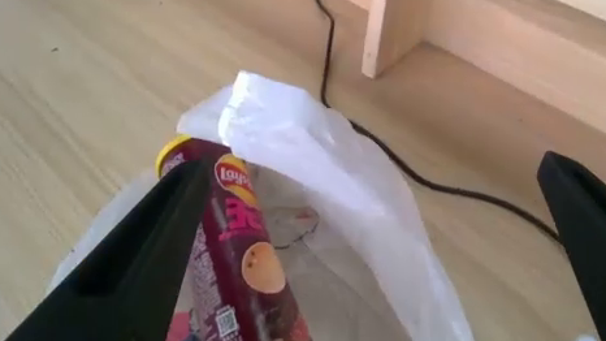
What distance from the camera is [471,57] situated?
0.478m

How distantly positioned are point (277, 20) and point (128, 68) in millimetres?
187

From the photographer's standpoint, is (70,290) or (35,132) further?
(35,132)

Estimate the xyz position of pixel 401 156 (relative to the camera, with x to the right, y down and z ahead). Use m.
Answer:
(0.095, -0.012, 0.400)

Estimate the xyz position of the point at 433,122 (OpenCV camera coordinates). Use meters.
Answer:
(0.137, -0.049, 0.430)

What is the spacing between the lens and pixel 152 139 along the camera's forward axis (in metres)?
0.399

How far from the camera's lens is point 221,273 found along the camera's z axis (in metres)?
0.236

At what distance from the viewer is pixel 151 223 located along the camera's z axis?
0.095m

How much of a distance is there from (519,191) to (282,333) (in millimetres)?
272

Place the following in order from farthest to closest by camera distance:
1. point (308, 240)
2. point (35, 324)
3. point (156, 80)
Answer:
1. point (156, 80)
2. point (308, 240)
3. point (35, 324)

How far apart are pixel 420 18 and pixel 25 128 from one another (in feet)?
1.362

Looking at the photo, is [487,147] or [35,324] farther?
[487,147]

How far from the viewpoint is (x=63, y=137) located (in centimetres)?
39.9

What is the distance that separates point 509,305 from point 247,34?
15.88 inches

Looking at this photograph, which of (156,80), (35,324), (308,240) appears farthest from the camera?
(156,80)

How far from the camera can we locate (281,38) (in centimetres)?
51.4

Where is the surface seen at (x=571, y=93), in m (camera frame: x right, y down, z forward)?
(0.281, -0.081, 0.415)

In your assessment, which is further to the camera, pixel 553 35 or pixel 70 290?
pixel 553 35

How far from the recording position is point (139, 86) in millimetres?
445

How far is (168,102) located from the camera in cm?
43.3

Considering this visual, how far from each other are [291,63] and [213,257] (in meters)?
0.298

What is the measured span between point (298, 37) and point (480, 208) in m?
0.297

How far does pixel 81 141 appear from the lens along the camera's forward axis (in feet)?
1.298
